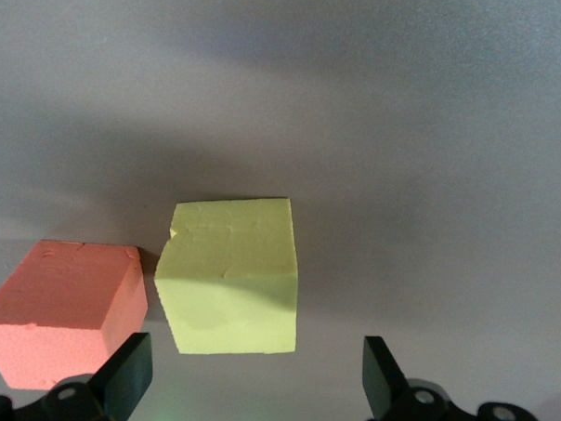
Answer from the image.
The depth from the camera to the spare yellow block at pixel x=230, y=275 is 15.6 cm.
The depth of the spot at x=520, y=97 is 17.3 cm.
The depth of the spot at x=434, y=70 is 16.5 cm.
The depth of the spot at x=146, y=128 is 17.7 cm.
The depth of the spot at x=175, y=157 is 18.6 cm.
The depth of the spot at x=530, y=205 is 21.1 cm.
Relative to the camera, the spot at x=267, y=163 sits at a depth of 18.9 cm.
